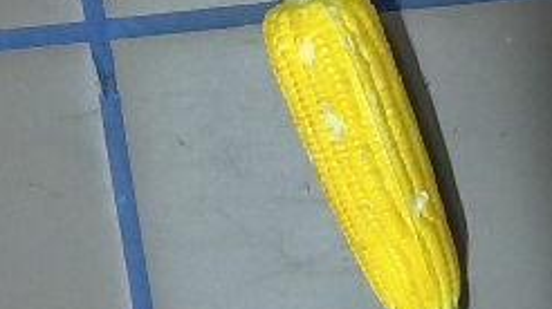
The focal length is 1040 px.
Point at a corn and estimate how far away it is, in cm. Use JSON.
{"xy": [330, 54], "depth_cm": 42.7}
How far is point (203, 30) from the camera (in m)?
0.476
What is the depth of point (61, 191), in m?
0.493
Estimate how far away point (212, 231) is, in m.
0.493
